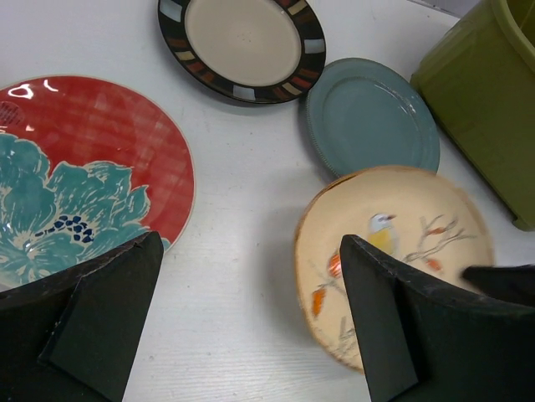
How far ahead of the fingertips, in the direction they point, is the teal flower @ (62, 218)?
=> 9.9 centimetres.
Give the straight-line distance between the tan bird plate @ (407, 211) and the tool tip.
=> Estimated at 23.9 centimetres.
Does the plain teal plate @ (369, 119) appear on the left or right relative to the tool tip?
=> Going by the photo, right.
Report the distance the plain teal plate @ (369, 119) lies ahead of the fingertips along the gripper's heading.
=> About 30.6 centimetres, forward only.
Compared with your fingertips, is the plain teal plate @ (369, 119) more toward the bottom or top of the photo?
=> The plain teal plate @ (369, 119) is closer to the top edge than the fingertips.
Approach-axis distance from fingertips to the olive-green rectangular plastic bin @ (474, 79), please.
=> Close to 31.2 centimetres.
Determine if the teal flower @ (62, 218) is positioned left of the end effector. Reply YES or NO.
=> YES.
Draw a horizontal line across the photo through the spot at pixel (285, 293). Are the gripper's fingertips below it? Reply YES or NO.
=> NO.
